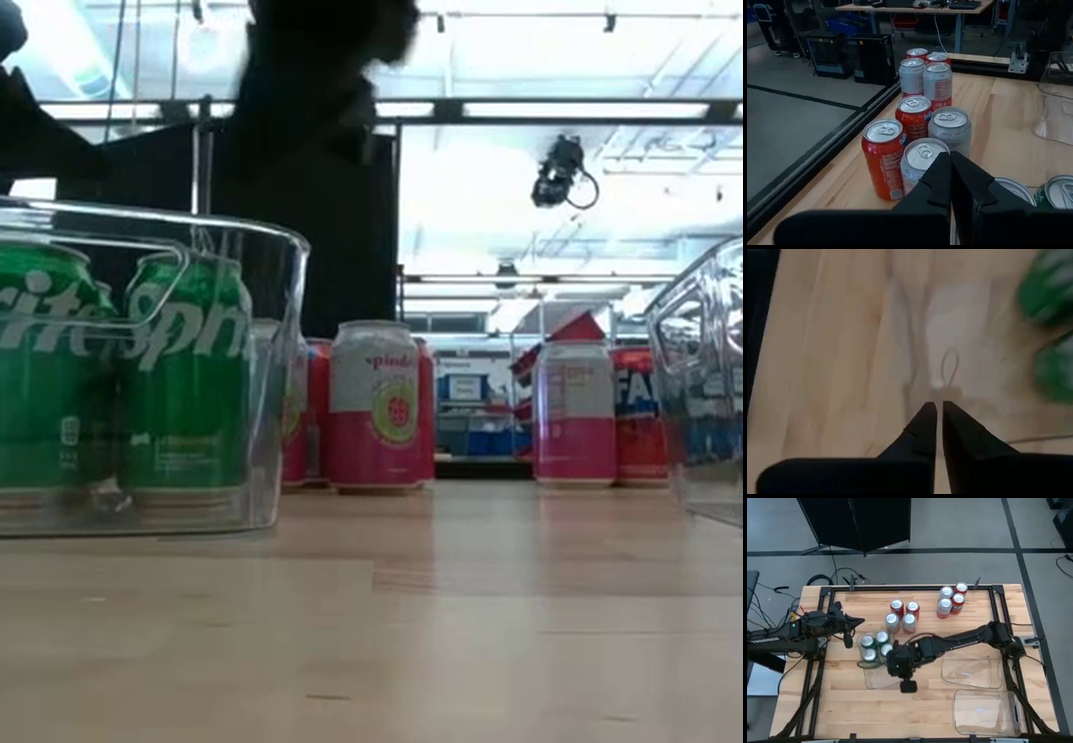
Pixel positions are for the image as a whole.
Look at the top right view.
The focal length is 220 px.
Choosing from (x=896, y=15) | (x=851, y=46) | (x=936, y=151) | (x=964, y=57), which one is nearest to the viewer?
(x=936, y=151)

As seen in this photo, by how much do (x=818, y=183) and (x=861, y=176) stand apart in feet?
0.246

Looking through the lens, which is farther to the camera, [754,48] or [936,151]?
[754,48]

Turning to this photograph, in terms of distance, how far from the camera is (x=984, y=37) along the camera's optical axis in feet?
12.024

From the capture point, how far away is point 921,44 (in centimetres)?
343.5

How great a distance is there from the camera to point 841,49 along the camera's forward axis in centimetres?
290.9

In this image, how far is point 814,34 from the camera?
9.626ft

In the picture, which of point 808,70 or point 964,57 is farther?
point 808,70

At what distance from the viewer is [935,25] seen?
287.3cm

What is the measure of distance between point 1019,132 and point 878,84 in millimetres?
2467

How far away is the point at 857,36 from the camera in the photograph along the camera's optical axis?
2.602 meters

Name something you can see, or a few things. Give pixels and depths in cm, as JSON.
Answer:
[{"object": "cans", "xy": [926, 153], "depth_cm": 26.2}]

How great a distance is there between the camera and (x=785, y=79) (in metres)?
3.072

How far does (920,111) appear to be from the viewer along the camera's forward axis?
1.111 feet

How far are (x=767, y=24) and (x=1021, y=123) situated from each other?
4.387 metres

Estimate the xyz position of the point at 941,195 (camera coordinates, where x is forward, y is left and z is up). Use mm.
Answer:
(63, -9, -21)

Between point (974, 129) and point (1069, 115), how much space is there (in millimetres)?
228

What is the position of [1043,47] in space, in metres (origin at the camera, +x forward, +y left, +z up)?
(0.581, -0.368, 0.206)
